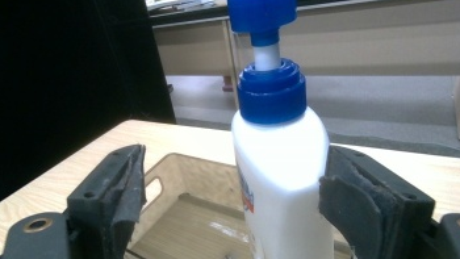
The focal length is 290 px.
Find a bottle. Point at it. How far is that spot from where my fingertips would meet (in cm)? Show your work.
Where the fingertips would meet: pixel (229, 159), depth ~ 11.2 cm
Bottle: pixel (280, 134), depth ~ 14.4 cm
Ahead = object depth - fingertip depth = 14.4 - 11.2 = 3.2 cm
Right of the fingertips ~ 2.8 cm
Down from the fingertips ~ -1.1 cm
Straight-line distance = sqrt(ahead**2 + right**2 + down**2) = sqrt(3.2**2 + 2.8**2 + (-1.1)**2) = 4.4 cm
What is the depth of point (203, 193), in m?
0.421
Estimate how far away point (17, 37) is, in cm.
118.1
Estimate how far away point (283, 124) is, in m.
0.147
